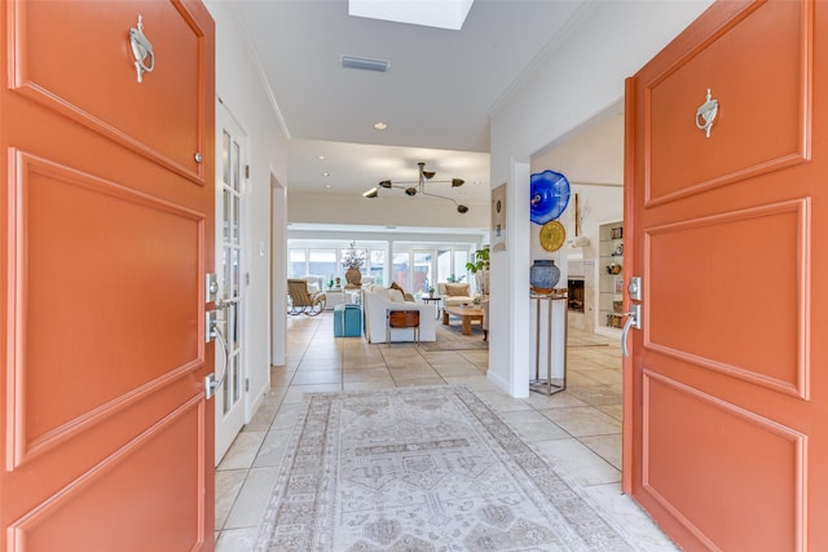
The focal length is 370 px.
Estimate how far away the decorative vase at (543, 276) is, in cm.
323.2
